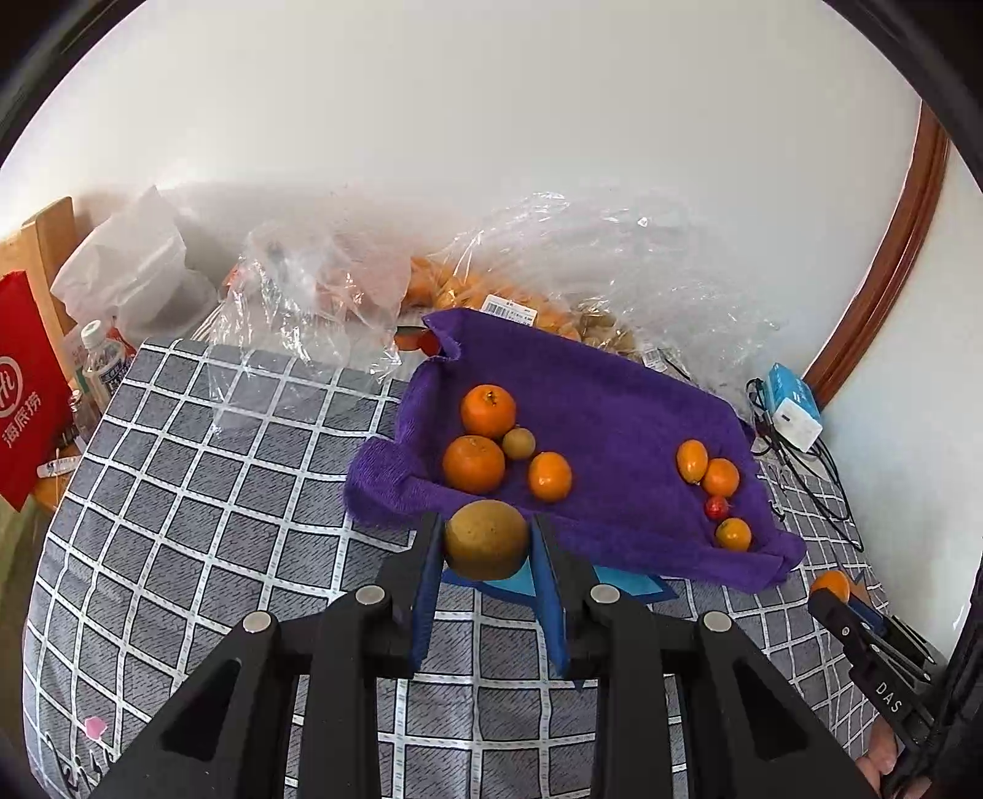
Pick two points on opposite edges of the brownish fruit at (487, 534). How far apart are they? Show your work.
True size ≈ 2.5 cm
Edge pixels: (487, 499), (487, 580)
Apparent size = 580 − 499 = 81 px
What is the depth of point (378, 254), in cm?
34.3
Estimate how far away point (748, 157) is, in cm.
30.8
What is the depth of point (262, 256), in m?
0.281
